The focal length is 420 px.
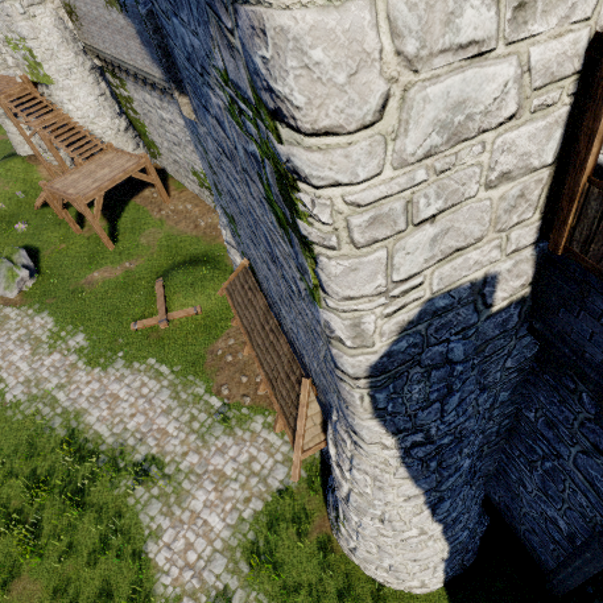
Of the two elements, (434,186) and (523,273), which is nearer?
(434,186)

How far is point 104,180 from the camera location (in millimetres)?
21342

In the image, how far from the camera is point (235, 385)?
52.8 feet

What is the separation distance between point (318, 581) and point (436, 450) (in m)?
7.18

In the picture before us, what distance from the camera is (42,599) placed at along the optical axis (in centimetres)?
1295

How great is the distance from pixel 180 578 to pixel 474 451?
9105 mm

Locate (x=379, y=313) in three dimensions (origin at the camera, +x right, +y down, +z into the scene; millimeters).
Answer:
(792, 108, 4158)

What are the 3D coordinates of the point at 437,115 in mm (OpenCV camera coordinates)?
(990, -1350, 2876)

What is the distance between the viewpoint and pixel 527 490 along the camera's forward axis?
9.33m

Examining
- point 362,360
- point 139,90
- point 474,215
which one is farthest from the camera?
point 139,90

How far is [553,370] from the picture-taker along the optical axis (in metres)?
6.20

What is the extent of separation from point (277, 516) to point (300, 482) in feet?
3.56

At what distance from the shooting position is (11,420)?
17205 mm

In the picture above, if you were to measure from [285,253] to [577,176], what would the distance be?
10.2 ft

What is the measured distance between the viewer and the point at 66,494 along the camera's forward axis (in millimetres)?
14801

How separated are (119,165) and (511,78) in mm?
22612

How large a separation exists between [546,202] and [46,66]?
1018 inches

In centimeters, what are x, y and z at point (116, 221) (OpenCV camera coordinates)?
(-1000, -453, 2420)

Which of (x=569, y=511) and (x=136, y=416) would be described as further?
(x=136, y=416)

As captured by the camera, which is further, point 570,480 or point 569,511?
point 569,511

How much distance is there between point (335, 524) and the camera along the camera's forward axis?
1128cm

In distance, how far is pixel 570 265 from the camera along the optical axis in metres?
4.50

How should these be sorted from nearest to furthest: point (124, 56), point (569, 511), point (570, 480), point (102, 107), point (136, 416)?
1. point (570, 480)
2. point (569, 511)
3. point (136, 416)
4. point (124, 56)
5. point (102, 107)
